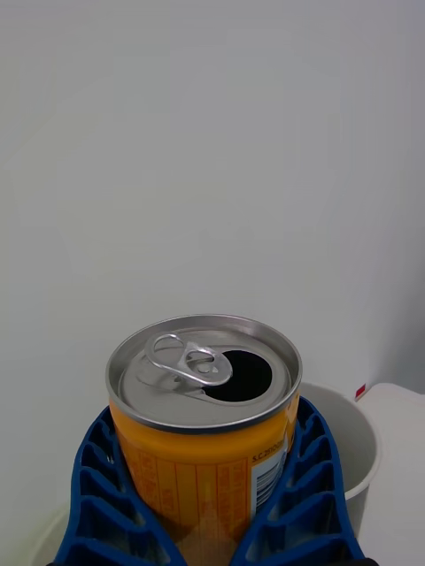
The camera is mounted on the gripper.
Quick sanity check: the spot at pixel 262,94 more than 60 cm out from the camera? No
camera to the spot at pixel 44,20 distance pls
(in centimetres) About 26.0 cm
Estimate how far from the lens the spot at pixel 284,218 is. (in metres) About 0.490 m
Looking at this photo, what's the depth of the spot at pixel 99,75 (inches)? About 11.5 in
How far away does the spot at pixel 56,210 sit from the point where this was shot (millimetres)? About 295 mm
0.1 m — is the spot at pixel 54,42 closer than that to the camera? No
